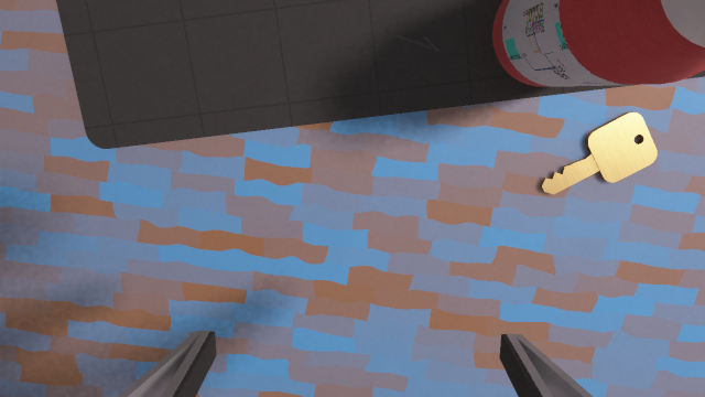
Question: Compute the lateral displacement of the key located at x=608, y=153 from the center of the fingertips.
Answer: 10.4 centimeters right

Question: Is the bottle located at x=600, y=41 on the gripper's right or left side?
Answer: right

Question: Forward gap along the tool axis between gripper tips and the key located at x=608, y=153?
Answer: roughly 10.6 centimeters

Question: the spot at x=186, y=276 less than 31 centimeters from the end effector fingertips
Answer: yes

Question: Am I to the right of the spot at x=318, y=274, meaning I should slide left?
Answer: yes

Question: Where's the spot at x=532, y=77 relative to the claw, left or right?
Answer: right

